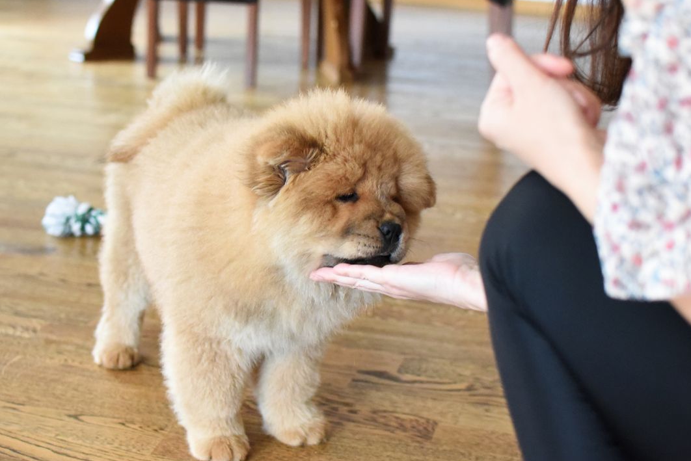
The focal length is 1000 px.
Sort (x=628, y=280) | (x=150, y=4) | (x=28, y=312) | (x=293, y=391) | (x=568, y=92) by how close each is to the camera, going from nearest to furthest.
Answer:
(x=628, y=280)
(x=568, y=92)
(x=293, y=391)
(x=28, y=312)
(x=150, y=4)

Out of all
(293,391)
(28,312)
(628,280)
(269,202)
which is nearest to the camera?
(628,280)

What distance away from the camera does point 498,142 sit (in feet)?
2.91

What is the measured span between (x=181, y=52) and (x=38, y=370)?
3085 mm

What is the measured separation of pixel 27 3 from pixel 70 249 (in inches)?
157

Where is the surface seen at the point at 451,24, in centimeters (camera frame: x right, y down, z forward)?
(63, -123, 600)

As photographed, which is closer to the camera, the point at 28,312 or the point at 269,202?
the point at 269,202

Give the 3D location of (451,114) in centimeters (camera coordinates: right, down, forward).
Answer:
(40, -44, 383)

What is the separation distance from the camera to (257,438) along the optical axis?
5.21 ft

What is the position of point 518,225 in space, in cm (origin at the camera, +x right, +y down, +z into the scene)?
(15, 0, 89)

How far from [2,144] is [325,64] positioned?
5.40 feet

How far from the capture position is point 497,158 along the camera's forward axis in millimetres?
3318

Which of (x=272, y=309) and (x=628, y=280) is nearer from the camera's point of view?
(x=628, y=280)

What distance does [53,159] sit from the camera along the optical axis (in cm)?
294

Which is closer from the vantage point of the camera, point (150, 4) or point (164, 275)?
point (164, 275)

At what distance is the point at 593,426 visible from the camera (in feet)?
2.80

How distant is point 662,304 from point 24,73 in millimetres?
3693

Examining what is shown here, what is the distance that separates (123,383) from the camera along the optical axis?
171 cm

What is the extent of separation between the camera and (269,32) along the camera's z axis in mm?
5376

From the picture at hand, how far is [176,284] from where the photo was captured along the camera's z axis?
4.70 ft

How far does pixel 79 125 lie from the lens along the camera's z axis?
3333 mm

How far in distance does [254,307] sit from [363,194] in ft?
0.75

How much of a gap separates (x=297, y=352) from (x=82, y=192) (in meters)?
1.33
